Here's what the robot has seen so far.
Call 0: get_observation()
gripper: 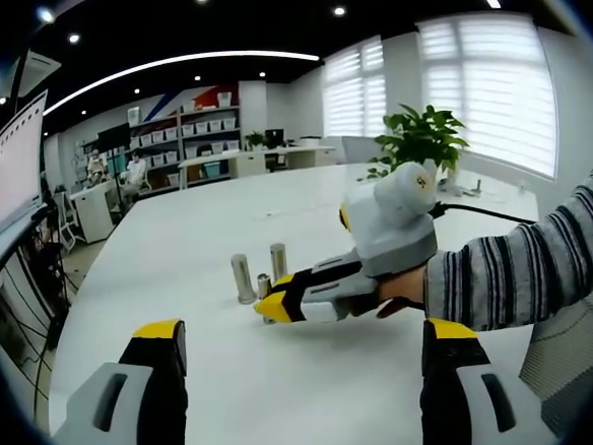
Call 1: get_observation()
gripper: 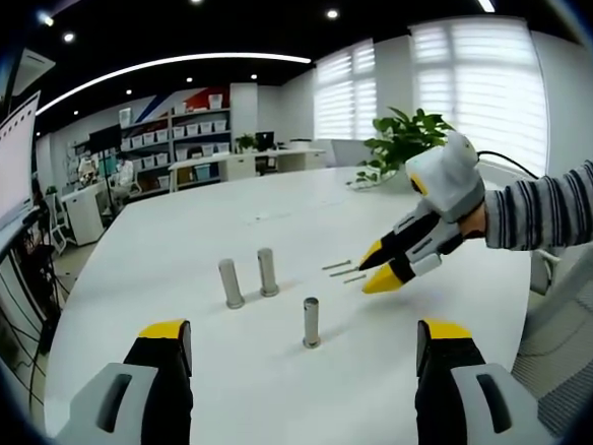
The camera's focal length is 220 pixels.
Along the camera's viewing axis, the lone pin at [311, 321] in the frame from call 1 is 0.19 m out.
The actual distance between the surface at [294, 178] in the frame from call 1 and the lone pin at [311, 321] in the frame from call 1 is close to 0.93 m.
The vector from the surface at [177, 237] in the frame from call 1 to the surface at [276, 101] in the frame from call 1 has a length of 5.62 m.
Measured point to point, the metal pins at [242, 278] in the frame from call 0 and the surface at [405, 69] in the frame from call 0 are 3.30 m apart.
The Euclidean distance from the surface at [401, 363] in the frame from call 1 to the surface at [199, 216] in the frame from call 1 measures 0.59 m.
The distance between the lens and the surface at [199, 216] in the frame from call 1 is 0.59 m.
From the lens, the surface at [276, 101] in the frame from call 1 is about 5.04 m away.
